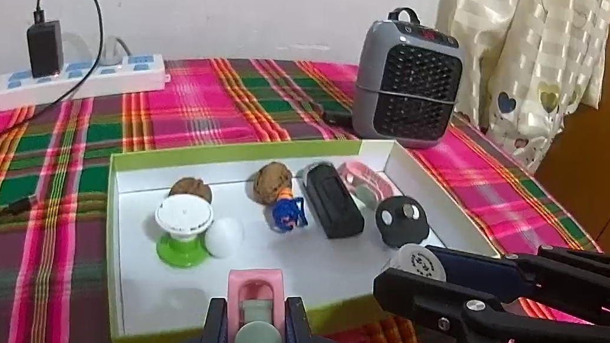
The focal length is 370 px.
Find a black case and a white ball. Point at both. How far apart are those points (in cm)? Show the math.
Black case: at (335, 205), depth ≈ 25.0 cm
White ball: at (225, 237), depth ≈ 21.4 cm
Offset in the image plane ≈ 7.6 cm
Depth offset = 25.0 − 21.4 = 3.6 cm
Distance = √(offset in the image plane² + depth offset²) = √(7.6² + 3.6²) = 8.4 cm
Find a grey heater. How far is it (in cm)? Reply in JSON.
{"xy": [409, 92], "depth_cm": 31.9}
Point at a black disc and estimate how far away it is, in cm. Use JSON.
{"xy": [400, 223], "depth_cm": 24.5}
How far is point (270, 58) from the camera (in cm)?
60.2
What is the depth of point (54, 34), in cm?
33.9
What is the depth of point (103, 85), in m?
0.382
